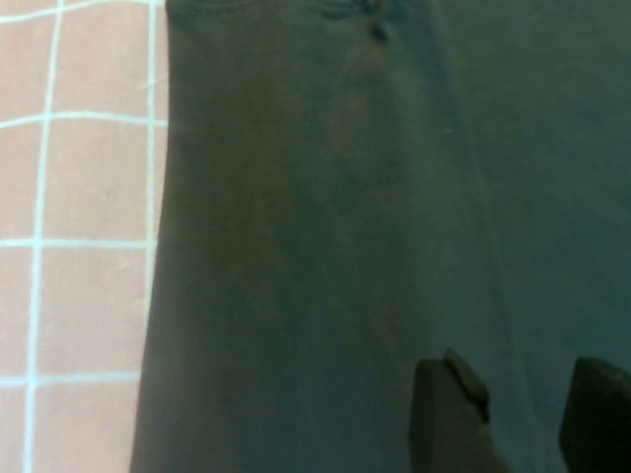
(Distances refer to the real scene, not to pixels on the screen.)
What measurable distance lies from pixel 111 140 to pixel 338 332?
11.8 centimetres

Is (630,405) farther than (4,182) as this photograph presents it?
No

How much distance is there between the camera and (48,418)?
0.21 metres

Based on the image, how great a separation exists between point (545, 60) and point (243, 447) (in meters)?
0.19

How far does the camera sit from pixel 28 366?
8.47 inches

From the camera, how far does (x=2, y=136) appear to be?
9.38 inches

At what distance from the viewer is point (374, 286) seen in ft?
0.72

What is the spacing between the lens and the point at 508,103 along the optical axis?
239mm

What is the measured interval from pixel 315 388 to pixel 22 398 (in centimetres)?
10.6

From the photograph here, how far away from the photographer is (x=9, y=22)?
0.25 meters

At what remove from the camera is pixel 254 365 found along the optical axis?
21.2 centimetres

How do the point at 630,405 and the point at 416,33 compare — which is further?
the point at 416,33

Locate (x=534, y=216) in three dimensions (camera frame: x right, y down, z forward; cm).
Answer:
(8.2, -0.7, 22.7)

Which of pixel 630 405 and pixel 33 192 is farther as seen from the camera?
pixel 33 192

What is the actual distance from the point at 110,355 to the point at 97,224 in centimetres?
5.1

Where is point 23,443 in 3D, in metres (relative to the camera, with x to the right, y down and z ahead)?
(-0.104, 0.074, 0.208)

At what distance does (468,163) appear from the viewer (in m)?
0.23

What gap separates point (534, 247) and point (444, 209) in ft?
0.12

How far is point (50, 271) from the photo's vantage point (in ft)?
0.73

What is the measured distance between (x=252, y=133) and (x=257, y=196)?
2.7 centimetres

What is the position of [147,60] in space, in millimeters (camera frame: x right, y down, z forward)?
(-69, -73, 246)
